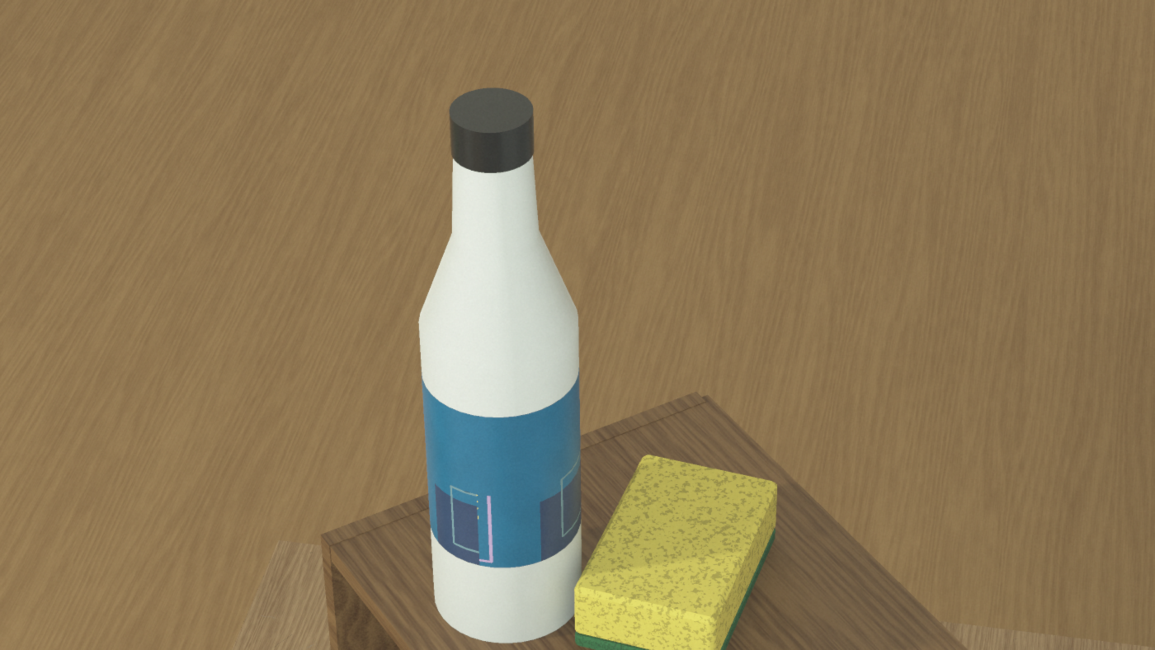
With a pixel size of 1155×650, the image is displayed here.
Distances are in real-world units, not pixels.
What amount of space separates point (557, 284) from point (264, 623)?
103.3 cm

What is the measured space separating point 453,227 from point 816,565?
0.232 meters

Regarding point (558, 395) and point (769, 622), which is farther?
point (769, 622)

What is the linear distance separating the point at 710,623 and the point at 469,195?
19.9cm

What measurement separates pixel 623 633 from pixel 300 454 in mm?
2325

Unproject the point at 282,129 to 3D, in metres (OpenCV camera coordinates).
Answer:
(-0.428, -0.284, 3.960)

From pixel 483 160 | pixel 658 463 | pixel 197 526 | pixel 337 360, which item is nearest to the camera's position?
pixel 483 160

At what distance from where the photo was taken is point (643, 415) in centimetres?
119.9

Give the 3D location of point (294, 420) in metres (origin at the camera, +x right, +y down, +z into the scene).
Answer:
(-0.355, 0.119, 3.419)

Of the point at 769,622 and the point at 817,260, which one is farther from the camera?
the point at 817,260

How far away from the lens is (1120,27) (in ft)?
13.657

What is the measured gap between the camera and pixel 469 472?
3.394 feet

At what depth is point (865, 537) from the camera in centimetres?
323.0

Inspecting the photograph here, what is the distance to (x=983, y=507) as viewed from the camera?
128.76 inches

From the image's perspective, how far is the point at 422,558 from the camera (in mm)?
1125

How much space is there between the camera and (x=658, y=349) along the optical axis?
138.90 inches

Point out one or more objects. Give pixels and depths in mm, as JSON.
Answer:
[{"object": "bottle", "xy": [501, 391], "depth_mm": 1008}]

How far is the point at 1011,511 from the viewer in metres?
3.265
